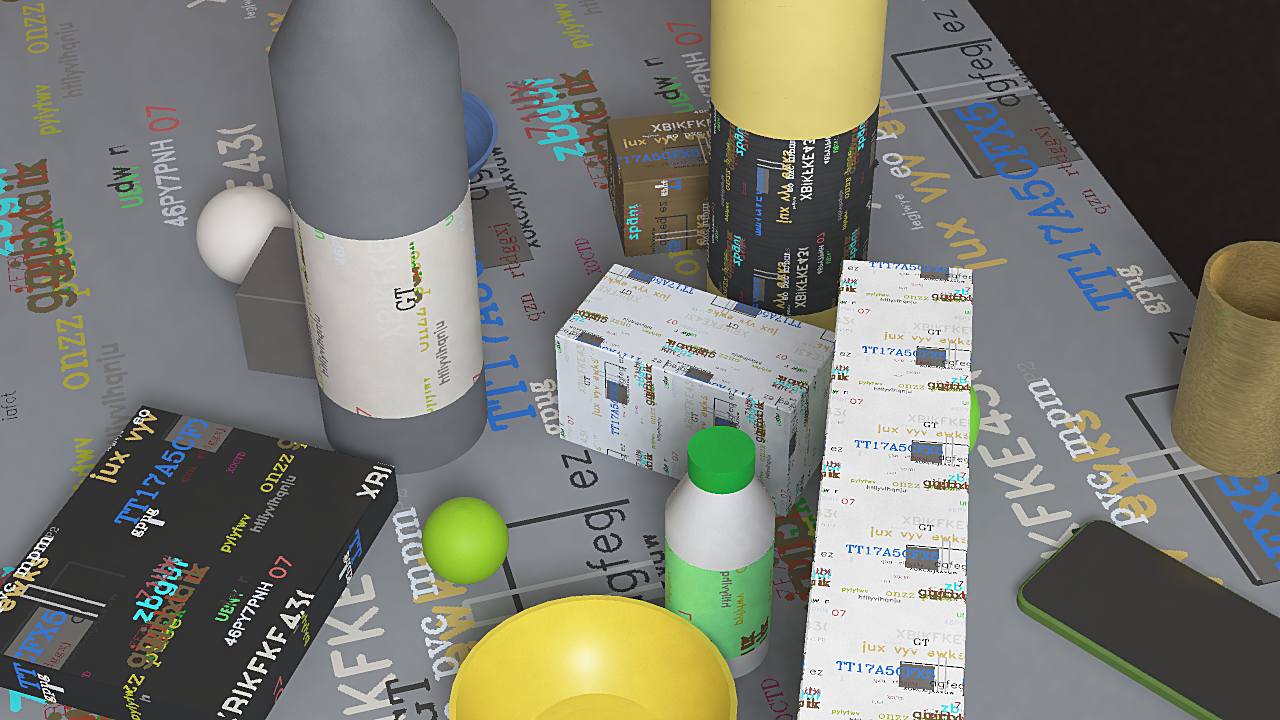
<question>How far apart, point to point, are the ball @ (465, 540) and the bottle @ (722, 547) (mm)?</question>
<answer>143</answer>
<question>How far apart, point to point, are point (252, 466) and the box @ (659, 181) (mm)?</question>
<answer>292</answer>
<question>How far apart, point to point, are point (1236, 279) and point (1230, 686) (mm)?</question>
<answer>224</answer>
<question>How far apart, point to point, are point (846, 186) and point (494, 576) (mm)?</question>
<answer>269</answer>
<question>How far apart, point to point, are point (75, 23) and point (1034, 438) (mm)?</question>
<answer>730</answer>
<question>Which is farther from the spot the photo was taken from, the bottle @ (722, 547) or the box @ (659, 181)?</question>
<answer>box</answer>
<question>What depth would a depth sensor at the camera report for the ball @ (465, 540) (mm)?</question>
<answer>986</answer>
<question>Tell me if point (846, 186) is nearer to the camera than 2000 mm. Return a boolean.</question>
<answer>True</answer>
